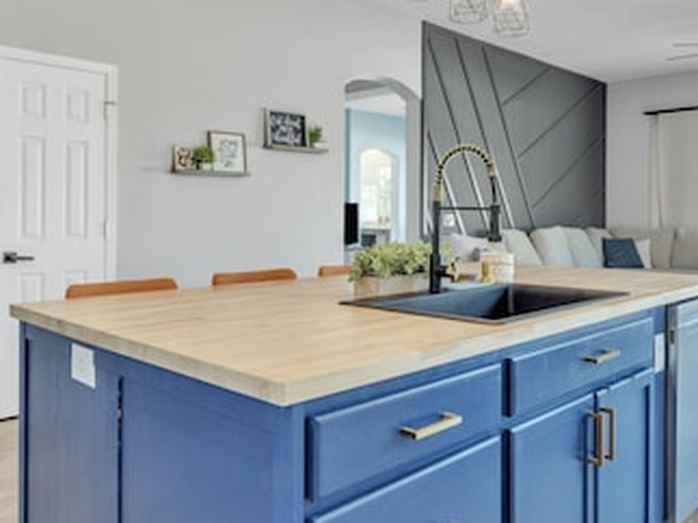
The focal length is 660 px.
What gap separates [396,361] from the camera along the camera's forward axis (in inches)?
46.4

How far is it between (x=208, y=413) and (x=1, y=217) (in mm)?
2857

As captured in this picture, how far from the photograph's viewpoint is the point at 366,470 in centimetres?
116

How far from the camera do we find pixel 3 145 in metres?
3.48

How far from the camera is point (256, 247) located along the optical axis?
15.3ft

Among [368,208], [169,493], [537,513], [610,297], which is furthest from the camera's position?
[368,208]

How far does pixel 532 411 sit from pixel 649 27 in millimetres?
5524

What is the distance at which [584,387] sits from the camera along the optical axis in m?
1.78

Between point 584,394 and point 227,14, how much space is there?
11.8 ft

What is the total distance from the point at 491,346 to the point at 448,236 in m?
4.52

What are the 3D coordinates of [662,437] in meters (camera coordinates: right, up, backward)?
(1.03, -0.57, -2.21)

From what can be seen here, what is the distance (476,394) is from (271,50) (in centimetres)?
378

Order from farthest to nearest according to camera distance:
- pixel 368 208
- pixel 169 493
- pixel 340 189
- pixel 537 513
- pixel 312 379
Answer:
1. pixel 368 208
2. pixel 340 189
3. pixel 537 513
4. pixel 169 493
5. pixel 312 379

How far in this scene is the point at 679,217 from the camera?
7974 mm

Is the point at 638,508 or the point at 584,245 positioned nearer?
the point at 638,508

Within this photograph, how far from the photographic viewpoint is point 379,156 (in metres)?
10.8

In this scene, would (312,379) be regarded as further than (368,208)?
No

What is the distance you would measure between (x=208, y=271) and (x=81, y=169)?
1032mm

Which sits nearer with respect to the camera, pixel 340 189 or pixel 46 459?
pixel 46 459

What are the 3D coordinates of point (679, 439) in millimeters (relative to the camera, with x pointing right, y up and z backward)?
(1112, -594, -2257)

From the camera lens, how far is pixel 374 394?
3.86ft

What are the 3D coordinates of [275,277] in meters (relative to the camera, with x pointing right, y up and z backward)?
(-0.30, -0.06, -2.77)

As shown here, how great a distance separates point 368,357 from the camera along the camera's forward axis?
3.86 ft
